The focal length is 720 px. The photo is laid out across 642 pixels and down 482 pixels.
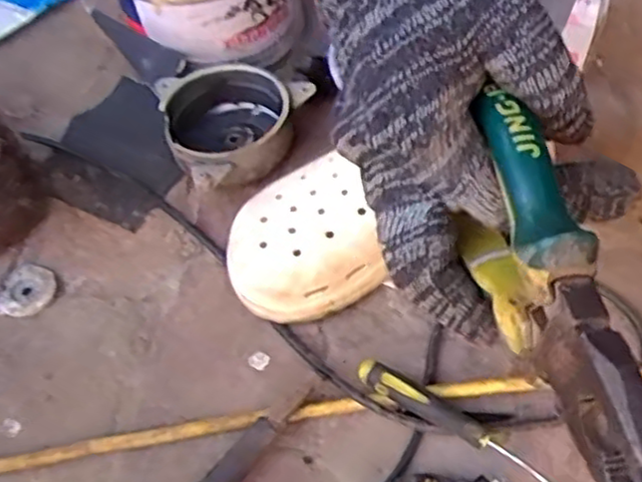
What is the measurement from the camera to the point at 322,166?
0.52 m

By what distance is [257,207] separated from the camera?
0.51 m

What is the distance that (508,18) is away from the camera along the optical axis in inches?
9.15

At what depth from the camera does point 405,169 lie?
24.7 centimetres

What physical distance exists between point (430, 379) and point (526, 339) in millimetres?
248

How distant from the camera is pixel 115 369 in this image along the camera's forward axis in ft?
1.66

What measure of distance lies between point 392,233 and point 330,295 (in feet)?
0.77

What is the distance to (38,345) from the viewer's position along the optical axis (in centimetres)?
53.0

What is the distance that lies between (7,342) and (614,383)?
46.1 centimetres

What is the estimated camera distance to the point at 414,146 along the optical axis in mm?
239

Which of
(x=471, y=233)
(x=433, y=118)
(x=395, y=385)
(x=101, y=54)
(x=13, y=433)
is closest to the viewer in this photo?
(x=433, y=118)

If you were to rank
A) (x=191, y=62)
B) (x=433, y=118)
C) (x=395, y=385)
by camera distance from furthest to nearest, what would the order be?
(x=191, y=62) > (x=395, y=385) > (x=433, y=118)

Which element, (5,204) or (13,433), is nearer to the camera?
(13,433)

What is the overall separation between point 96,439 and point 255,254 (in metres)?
0.15

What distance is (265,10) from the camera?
1.984ft

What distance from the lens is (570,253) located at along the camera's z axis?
0.20 meters

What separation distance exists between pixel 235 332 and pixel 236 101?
205 millimetres

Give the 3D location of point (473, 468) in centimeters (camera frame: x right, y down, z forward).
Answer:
(9.3, 13.9, 43.4)

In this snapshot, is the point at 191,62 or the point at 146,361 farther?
the point at 191,62

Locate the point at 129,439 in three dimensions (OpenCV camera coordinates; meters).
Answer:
(-0.118, 0.124, 0.470)

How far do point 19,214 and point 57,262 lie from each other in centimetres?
4.6

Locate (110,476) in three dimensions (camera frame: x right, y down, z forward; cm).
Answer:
(-12.8, 14.5, 46.5)
